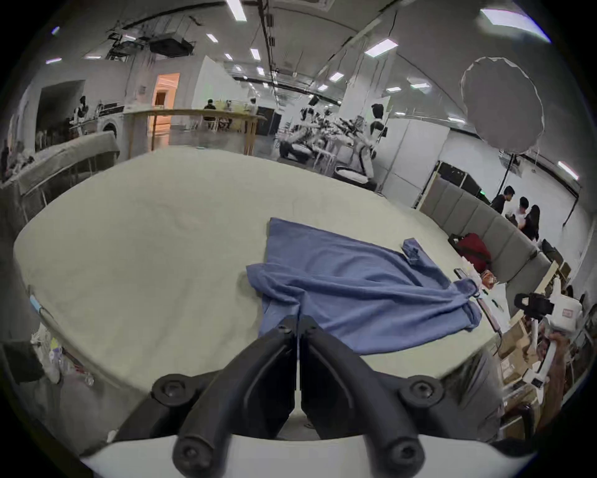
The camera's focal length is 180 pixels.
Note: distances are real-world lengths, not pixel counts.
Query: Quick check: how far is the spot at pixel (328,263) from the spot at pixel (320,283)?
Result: approx. 7.7 centimetres
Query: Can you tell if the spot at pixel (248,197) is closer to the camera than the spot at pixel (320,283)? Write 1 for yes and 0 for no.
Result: 0
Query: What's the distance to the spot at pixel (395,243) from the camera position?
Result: approx. 55.0 centimetres
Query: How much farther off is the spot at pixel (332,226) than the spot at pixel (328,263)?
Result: approx. 14.8 centimetres
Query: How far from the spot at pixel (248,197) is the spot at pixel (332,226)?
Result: approx. 26.2 centimetres
